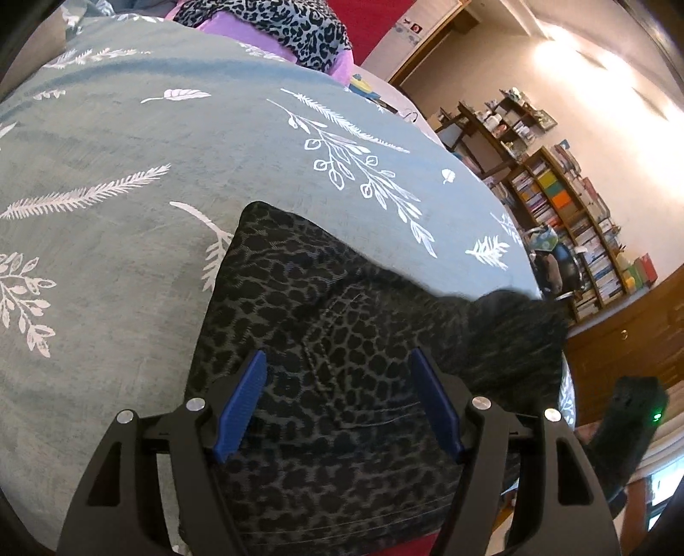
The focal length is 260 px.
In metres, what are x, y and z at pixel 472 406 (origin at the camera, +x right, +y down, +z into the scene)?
(0.042, 0.039, 0.068)

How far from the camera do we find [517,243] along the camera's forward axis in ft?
2.42

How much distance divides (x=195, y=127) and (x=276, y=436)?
1.025 ft

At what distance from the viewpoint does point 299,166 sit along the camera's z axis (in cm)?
30.4

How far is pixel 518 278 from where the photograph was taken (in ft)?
1.98

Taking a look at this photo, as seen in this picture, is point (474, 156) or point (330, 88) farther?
point (474, 156)

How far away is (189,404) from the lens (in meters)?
0.07

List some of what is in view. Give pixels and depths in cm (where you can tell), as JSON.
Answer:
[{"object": "dark leopard-print pants", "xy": [324, 324]}, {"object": "teal leaf-print bedspread", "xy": [128, 180], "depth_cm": 16.0}, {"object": "red cloth", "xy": [419, 547]}]

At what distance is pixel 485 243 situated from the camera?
0.56 m

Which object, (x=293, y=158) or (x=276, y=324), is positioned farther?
(x=293, y=158)

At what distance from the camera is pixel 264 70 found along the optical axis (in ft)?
1.19

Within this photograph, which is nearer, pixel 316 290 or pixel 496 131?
pixel 316 290

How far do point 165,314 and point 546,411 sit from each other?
203 mm

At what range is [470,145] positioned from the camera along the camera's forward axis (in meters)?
2.82

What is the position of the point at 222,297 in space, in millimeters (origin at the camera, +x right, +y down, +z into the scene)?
(-64, 9, 136)

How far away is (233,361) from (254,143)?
10.44 inches

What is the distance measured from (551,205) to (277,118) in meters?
2.53

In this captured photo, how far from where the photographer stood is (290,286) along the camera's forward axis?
0.16 m
